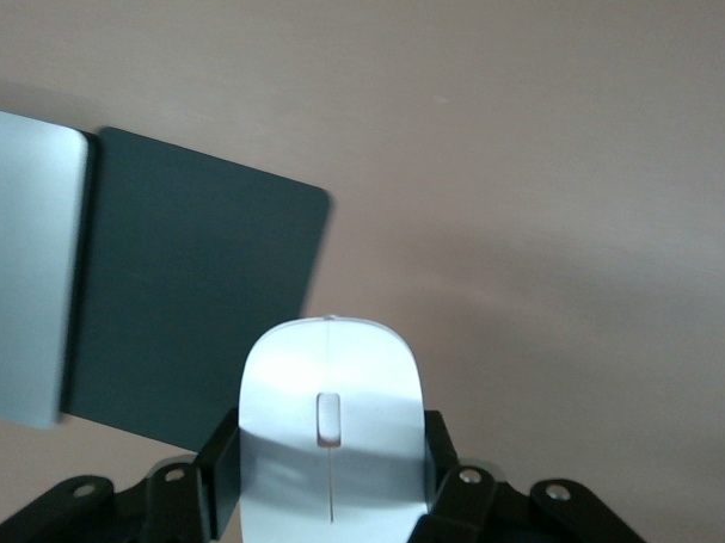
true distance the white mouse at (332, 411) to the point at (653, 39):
28.9 centimeters
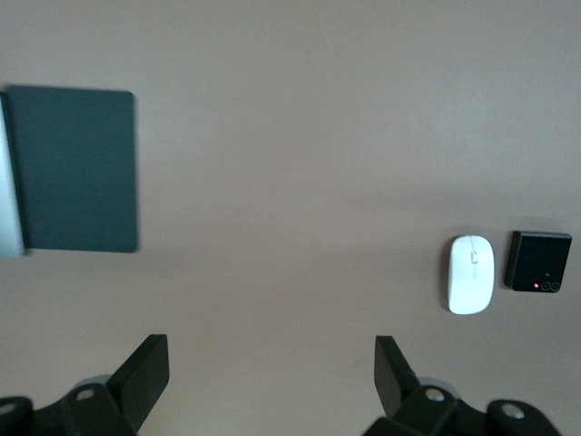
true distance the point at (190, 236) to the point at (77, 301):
18.4 centimeters
